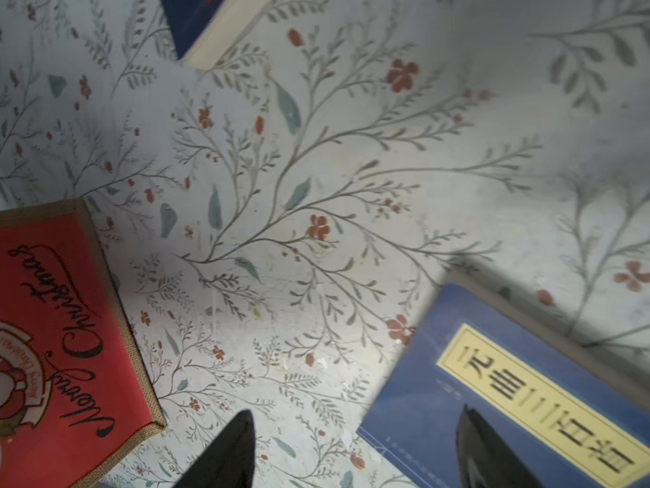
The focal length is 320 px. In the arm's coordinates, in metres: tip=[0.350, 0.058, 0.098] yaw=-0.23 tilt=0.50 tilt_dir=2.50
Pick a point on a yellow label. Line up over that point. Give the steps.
Yellow label: at (575, 430)
Going straight down, the gripper lands at: (434, 314)
Gap right in the image ≈ 0.069 m
Gap up in the image ≈ -0.042 m
Image right, in the arm's axes = (cos(yaw), sin(yaw)) = (cos(-0.23), sin(-0.23)) = (0.974, -0.228)
Image up, in the arm's axes = (-sin(yaw), cos(yaw)) = (0.228, 0.974)
Move = gap right × image right + gap up × image up = 0.069 × (0.974, -0.228) + (-0.042) × (0.228, 0.974) = (0.058, -0.057) m
Target = tip + move = (0.350, 0.058) + (0.058, -0.057) = (0.408, 0.001) m
Distance to move = √(0.058² + (-0.057)²) = 0.081 m
Already lined up (within 0.02 m)? 0.081 ≥ 0.02, so no
